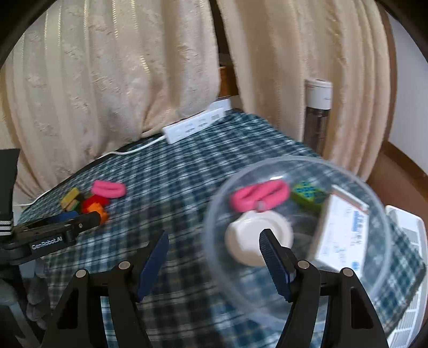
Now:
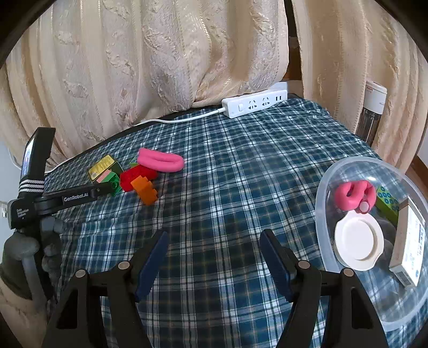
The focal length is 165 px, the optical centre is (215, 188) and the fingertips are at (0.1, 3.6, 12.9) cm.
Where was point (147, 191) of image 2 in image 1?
[98, 214]
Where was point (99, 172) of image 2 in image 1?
[68, 202]
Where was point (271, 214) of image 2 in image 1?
[182, 222]
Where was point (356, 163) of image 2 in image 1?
[276, 165]
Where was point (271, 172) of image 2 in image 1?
[189, 188]
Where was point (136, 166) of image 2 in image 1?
[93, 195]
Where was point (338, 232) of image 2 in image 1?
[229, 232]
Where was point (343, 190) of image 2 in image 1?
[240, 193]
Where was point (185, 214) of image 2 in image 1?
[124, 228]
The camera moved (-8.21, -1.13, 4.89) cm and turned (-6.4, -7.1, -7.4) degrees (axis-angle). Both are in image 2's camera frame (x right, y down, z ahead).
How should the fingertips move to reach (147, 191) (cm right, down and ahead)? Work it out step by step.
Same point in image 1: (98, 214)
Lens distortion: too large to triangulate
Depth by eye ≈ 20.5 cm
Right of the camera ≈ -9.0 cm
Down from the camera ≈ 0.5 cm
From the fingertips = (right, down, depth) - fingertips = (-9.0, 0.5, 20.5) - (0.1, 3.6, 12.9) = (-9.1, -3.1, 7.6) cm
Would the fingertips close on that exact spot? no
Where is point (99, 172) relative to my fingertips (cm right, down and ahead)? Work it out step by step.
Same point in image 1: (68, 202)
Lens distortion: too large to triangulate
Depth by eye ≈ 25.7 cm
Right of the camera ≈ -22.1 cm
Down from the camera ≈ -3.0 cm
From the fingertips = (right, down, depth) - fingertips = (-22.1, -3.0, 25.7) - (0.1, 3.6, 12.9) = (-22.2, -6.6, 12.8) cm
Would the fingertips close on that exact spot? no
